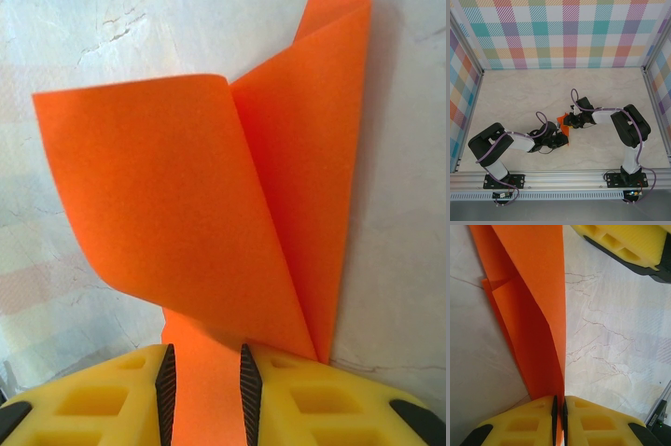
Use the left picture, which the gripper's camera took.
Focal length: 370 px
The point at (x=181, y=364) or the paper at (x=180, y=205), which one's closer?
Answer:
The paper at (x=180, y=205)
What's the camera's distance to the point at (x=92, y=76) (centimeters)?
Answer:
About 11.5 cm
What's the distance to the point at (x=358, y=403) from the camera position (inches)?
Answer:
About 2.5 in
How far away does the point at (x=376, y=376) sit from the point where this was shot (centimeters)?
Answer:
About 7.2 cm
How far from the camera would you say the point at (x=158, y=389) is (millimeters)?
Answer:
About 70 mm
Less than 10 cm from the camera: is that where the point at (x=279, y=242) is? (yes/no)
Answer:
Yes
